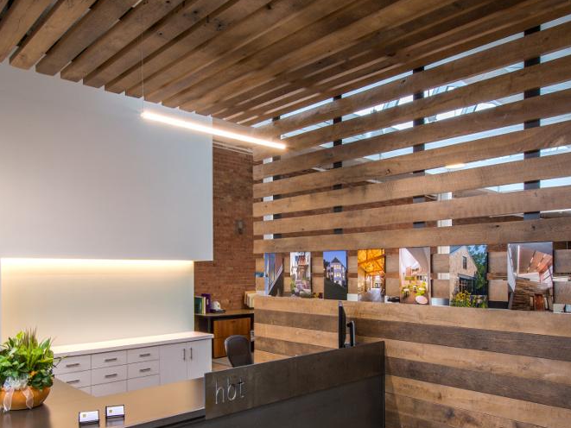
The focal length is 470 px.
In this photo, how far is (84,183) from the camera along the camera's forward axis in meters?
4.97

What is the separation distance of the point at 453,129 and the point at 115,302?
413 cm

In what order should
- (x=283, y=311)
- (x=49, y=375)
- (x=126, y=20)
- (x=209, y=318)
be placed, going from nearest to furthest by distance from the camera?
(x=49, y=375) < (x=126, y=20) < (x=283, y=311) < (x=209, y=318)

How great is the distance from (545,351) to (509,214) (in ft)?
3.07

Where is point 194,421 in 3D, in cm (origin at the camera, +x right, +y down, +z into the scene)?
(-51, 118, 253)

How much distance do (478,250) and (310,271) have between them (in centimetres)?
148

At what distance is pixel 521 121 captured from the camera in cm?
362

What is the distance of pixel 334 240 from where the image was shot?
447cm

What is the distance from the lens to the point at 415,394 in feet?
12.7

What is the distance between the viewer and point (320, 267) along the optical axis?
4.61 metres

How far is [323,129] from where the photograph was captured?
463 cm

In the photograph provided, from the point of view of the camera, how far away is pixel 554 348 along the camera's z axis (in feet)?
10.8

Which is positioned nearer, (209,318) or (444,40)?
(444,40)

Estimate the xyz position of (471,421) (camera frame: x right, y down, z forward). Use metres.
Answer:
(1.30, 1.51, 3.57)

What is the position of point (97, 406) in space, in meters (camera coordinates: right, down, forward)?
(-1.09, 1.12, 2.51)

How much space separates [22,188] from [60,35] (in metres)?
1.69

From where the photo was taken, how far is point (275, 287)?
4892 millimetres

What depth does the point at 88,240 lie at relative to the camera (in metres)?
4.95

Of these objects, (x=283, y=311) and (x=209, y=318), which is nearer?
(x=283, y=311)

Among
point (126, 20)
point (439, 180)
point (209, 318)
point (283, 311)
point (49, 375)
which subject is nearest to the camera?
point (49, 375)

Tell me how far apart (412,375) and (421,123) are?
2024 mm

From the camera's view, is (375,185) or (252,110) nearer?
(375,185)

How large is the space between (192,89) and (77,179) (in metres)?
1.62
